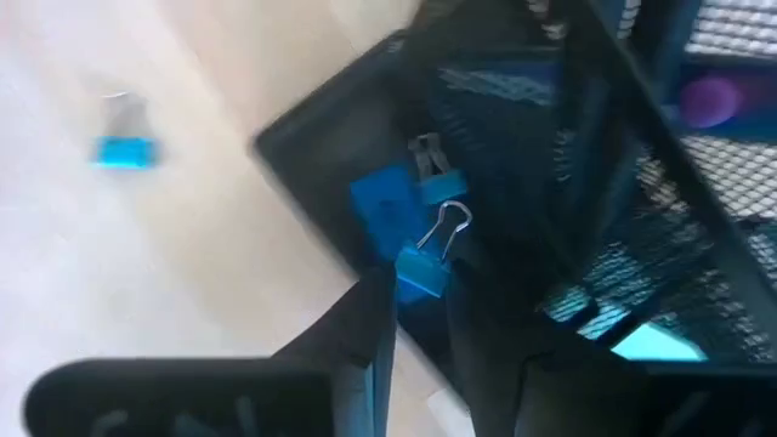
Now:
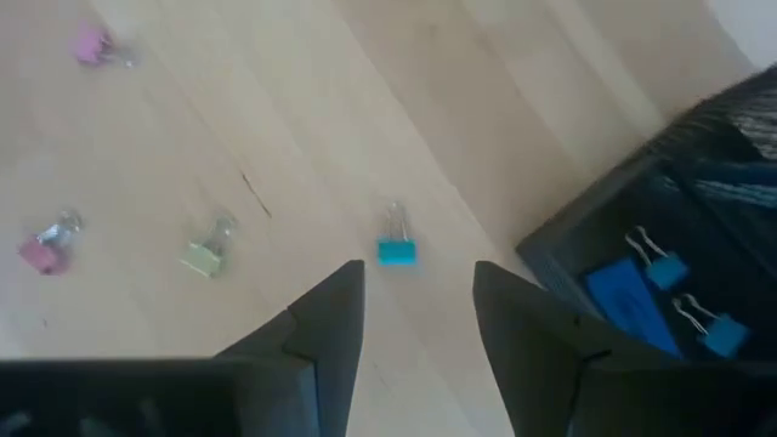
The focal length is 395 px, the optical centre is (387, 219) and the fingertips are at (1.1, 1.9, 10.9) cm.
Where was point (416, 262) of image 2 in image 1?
[146, 165]
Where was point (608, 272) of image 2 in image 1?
[374, 180]
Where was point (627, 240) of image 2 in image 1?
[409, 150]
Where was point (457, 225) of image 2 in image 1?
[200, 118]
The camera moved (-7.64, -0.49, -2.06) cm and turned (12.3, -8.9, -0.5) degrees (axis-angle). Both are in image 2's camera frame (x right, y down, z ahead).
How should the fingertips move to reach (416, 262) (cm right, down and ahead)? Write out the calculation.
In image 1: (146, 165)
Lens distortion: small
With the camera's turn undone = (146, 165) rotated by (-12.3, 8.9, 0.5) degrees = (225, 250)
Parallax in x = 225 - 416 = -191 px
Pixels from centre = 225 - 387 = -162 px
Depth = (focal length × move right - pixels from centre × move ahead) / parallax = (395 × (-7.64) - (-162) × (-2.06)) / (-191) = (-3017.8 - 333.72) / (-191) = -3351.52 / (-191) = 17.5 cm
Right of the camera = (x - centre x) × depth / focal length = (416 - 387) × 17.5 / 395 = 1.3 cm
Down from the camera = (y - centre y) × depth / focal length = (262 - 219) × 17.5 / 395 = 1.9 cm
From the fingertips = (right, down, depth) - fingertips = (1.3, 1.9, 17.5) - (1.1, 1.9, 10.9) = (0.2, 0.0, 6.6) cm
Would the fingertips close on that exact spot? no
